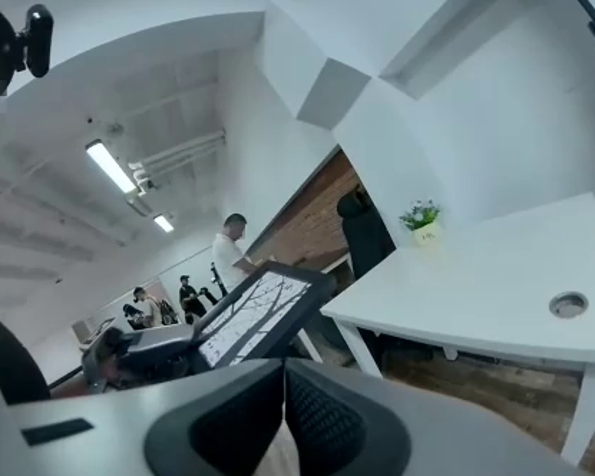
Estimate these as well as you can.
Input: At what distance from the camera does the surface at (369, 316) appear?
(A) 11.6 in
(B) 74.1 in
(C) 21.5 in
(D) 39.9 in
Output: C
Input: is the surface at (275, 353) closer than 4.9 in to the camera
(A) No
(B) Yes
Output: A
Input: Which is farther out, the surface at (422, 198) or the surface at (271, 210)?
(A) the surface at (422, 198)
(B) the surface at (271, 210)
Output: B
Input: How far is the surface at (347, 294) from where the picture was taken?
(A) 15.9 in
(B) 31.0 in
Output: B
